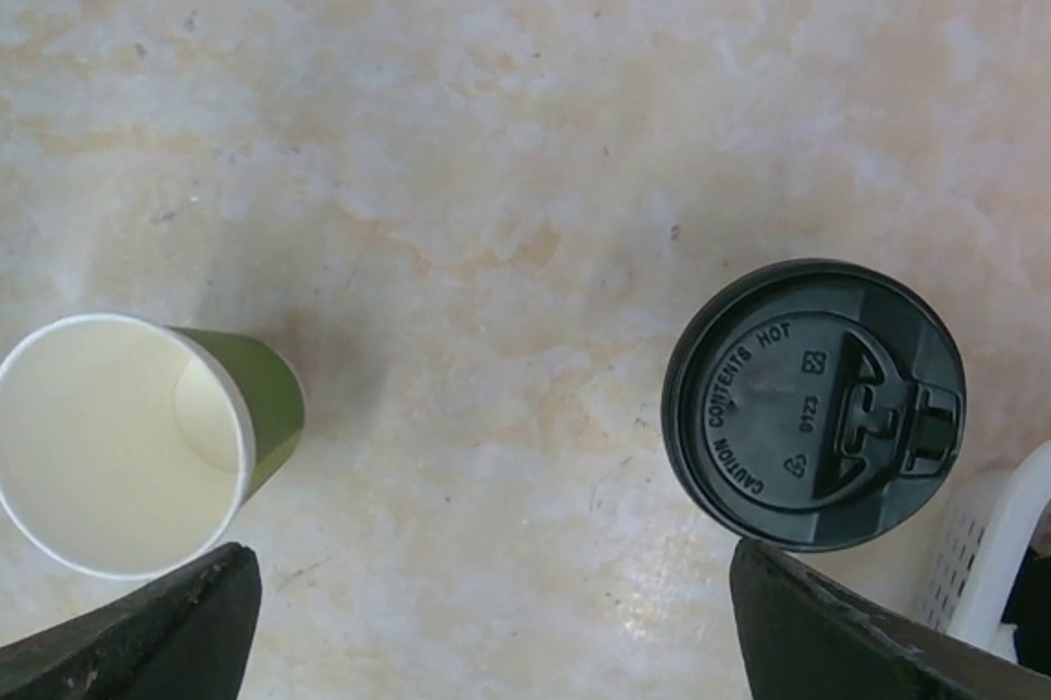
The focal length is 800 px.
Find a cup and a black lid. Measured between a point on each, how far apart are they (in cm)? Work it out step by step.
Cup: at (144, 414), depth ≈ 35.0 cm
Black lid: at (814, 375), depth ≈ 23.3 cm
Offset across the image ≈ 25.2 cm
Depth offset = 35.0 - 23.3 = 11.7 cm
Total distance = √(offset across the image² + depth offset²) = √(25.2² + 11.7²) = 27.8 cm
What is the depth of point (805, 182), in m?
0.333
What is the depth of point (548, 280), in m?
0.347
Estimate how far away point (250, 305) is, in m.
0.355
